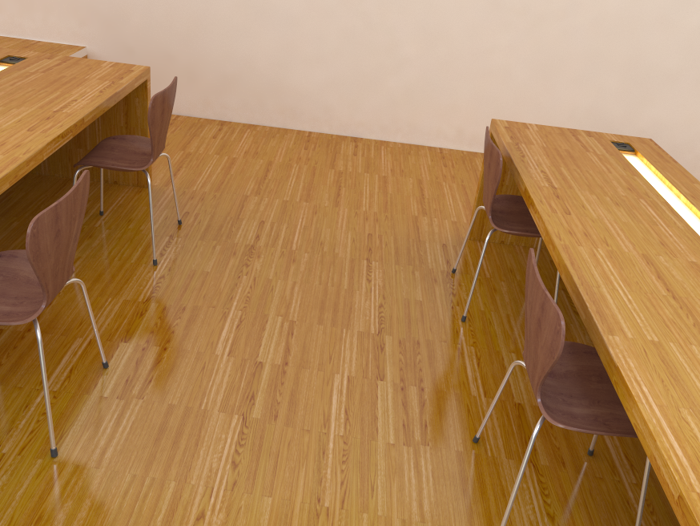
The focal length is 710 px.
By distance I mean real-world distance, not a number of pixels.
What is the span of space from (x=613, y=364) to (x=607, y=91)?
3.49 m

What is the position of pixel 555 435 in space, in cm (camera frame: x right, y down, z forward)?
(66, 55, 226)

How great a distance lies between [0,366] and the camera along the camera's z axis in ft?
7.41

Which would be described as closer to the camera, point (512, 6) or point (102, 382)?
point (102, 382)

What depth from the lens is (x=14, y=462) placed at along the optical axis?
6.27ft

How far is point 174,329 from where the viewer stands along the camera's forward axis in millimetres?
2546

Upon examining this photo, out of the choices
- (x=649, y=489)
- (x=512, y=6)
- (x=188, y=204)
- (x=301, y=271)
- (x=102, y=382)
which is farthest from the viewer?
(x=512, y=6)

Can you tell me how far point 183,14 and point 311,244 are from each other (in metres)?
2.10

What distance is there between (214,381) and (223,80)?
113 inches

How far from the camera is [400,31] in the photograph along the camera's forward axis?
448cm

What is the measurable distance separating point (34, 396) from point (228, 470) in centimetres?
66

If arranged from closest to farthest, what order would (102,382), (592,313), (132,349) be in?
(592,313)
(102,382)
(132,349)

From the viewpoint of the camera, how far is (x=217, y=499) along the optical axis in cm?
187

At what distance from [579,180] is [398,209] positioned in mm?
1273

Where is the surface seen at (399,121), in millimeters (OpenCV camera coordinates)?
(330, -946, 4747)

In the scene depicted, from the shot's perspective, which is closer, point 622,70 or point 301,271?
point 301,271

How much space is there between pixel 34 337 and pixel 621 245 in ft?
6.33

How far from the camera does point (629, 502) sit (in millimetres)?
2030

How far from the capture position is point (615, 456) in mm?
2200

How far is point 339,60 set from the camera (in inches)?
180

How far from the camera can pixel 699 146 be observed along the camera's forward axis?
4749 millimetres

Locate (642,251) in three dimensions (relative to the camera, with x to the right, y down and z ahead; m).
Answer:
(0.88, -0.03, 2.12)
